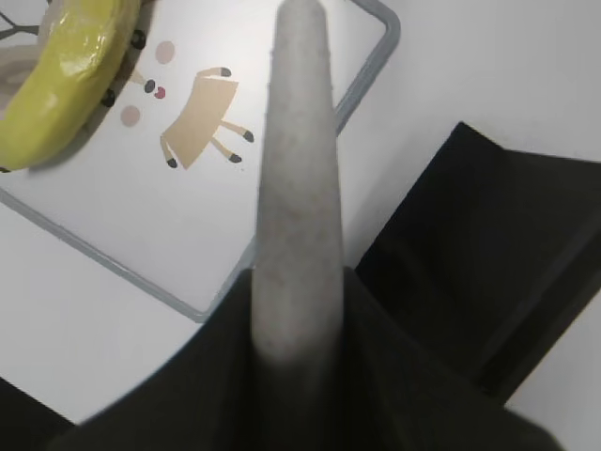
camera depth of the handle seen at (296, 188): 3.6 inches
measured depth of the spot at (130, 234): 11.6 inches
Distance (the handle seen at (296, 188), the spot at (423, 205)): 7.4 inches
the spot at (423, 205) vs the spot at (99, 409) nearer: the spot at (423, 205)
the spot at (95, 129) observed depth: 11.1 inches
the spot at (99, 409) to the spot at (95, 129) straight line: 7.7 inches
